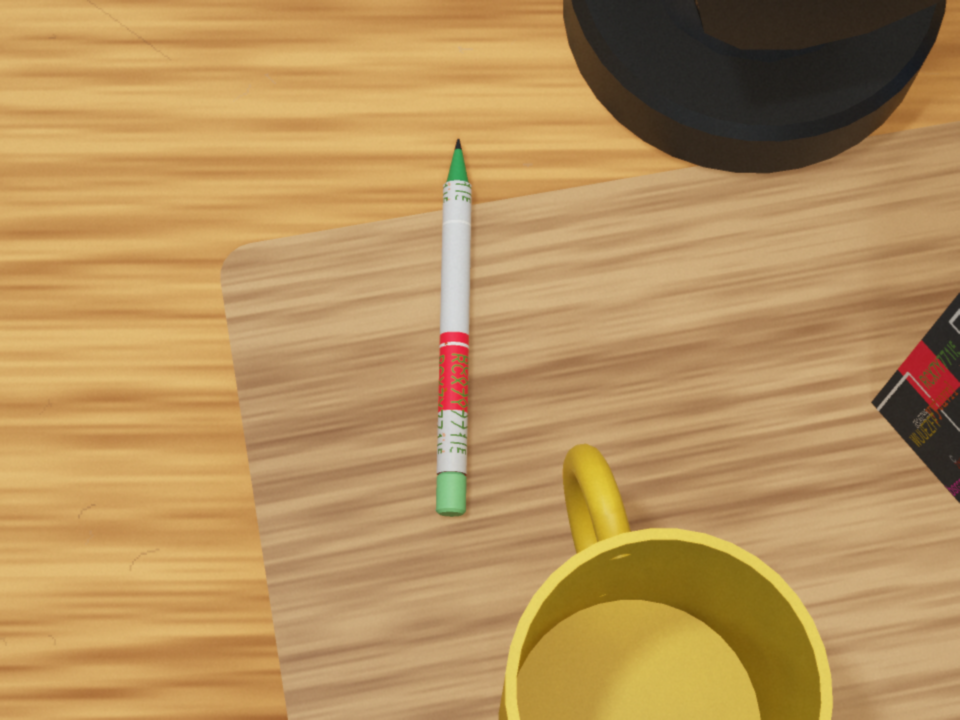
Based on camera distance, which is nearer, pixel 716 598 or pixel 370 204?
pixel 716 598

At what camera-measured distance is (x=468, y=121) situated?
2.058 feet

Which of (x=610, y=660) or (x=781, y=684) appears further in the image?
(x=610, y=660)

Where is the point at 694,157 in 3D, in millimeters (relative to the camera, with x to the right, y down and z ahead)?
(75, -70, 611)

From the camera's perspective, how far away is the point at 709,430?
592mm

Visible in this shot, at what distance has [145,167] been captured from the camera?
621mm

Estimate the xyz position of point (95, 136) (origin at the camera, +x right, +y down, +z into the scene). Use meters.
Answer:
(-0.137, -0.079, 0.624)

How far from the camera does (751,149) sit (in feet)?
1.957

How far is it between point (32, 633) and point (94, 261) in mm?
130

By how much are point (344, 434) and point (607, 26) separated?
0.165 metres

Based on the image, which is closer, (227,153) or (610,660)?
(610,660)

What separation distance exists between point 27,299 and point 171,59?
102mm

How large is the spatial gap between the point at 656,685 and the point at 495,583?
0.061m

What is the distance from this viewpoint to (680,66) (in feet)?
1.947

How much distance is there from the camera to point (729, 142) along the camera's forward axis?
59.4cm

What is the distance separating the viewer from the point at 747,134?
589 mm

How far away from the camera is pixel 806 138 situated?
1.940 ft

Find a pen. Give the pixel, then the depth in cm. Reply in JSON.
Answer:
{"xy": [454, 340], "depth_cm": 59.0}
